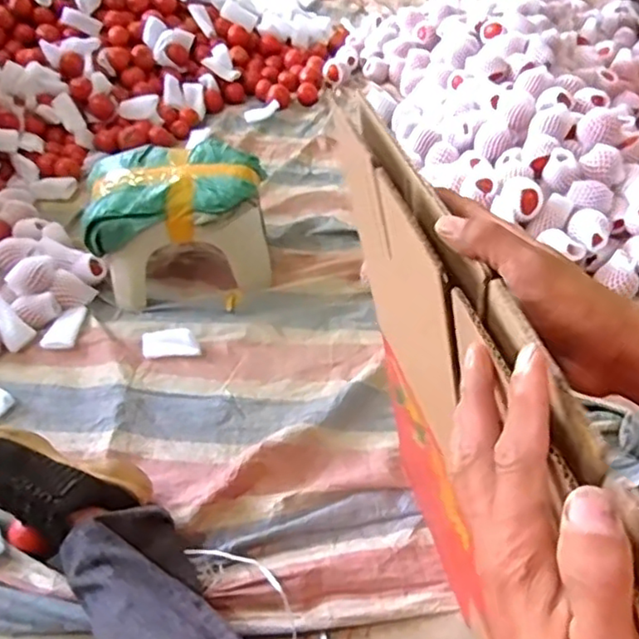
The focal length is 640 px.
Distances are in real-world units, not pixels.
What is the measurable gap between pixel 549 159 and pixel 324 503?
82.2 cm

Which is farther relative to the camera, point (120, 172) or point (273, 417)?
point (120, 172)

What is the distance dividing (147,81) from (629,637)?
1.841m

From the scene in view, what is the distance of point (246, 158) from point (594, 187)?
2.225 feet

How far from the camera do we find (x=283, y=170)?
1540mm

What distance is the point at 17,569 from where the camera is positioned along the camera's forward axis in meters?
0.831

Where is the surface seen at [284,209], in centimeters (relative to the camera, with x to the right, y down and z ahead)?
(-8.1, -25.4, 147.4)

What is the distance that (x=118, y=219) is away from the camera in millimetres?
1090

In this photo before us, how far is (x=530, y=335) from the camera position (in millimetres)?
312

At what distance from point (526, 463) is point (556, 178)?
1.121m

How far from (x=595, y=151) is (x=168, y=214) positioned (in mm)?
849

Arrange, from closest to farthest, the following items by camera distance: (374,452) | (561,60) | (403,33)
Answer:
(374,452), (561,60), (403,33)

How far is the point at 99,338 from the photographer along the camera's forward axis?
1.135 m

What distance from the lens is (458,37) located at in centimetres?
180.3

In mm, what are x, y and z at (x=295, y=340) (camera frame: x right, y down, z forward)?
(-43, 38, 1158)

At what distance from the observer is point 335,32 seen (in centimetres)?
217.8

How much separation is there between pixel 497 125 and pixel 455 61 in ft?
1.428

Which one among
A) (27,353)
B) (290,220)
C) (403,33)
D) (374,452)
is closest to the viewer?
(374,452)

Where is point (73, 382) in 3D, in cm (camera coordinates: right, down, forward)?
(-41.2, 10.6, 107.0)

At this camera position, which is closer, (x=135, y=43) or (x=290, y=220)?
(x=290, y=220)

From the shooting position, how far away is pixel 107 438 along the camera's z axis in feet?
3.225

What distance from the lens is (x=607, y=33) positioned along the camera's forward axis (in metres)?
2.112

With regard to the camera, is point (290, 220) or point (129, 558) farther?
point (290, 220)
